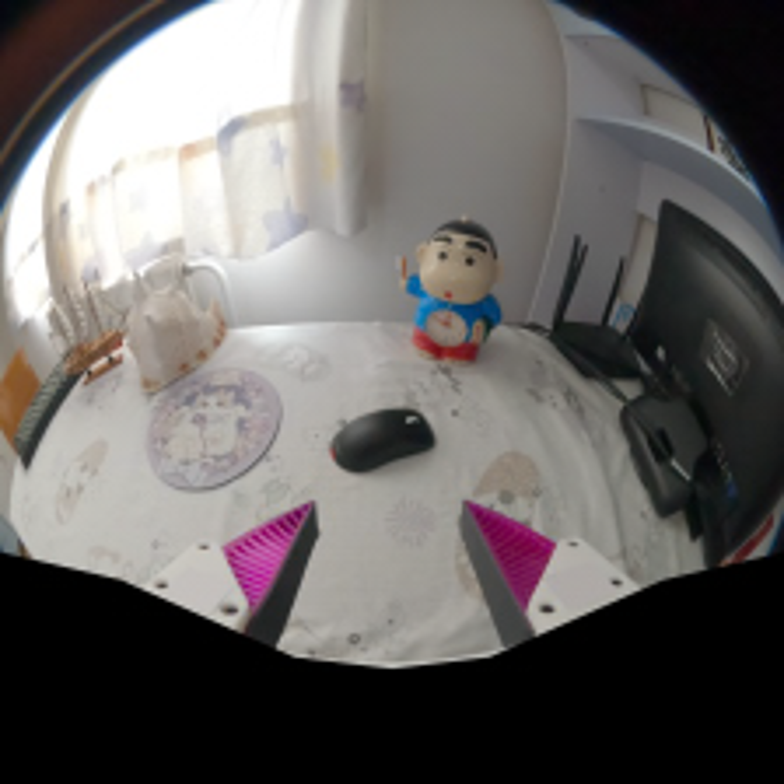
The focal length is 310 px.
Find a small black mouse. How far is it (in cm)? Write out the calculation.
Position in the image: (369, 442)
Endpoints: (333, 455), (426, 422)
Span in the image = √((426 − 333)² + (455 − 422)²) = 99 px
Real span ≈ 11.9 cm
Depth = focal length × real span ÷ span in the image = 310 × 11.9 ÷ 99 = 37.3 cm
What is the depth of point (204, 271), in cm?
64.6
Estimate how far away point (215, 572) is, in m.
0.077
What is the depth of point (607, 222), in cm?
54.7
